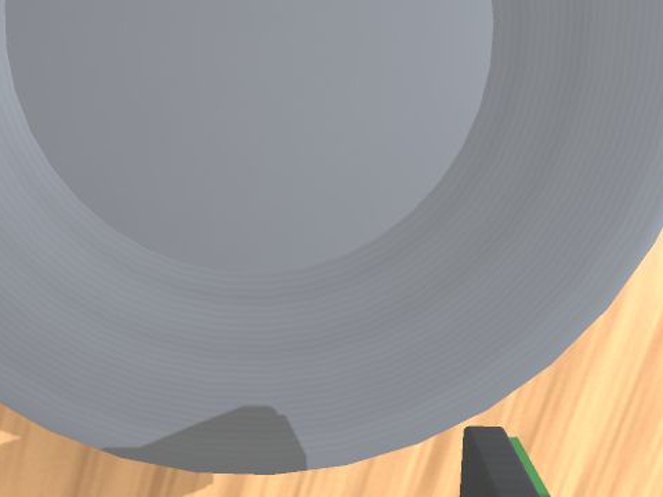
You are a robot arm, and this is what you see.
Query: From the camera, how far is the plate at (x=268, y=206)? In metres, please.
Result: The camera is 0.163 m from the plate at (x=268, y=206).
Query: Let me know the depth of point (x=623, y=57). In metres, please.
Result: The camera is 0.149 m from point (x=623, y=57).
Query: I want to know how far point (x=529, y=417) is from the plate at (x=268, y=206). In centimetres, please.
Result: Roughly 7.8 cm in a straight line.
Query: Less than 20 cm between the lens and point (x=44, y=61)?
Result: yes
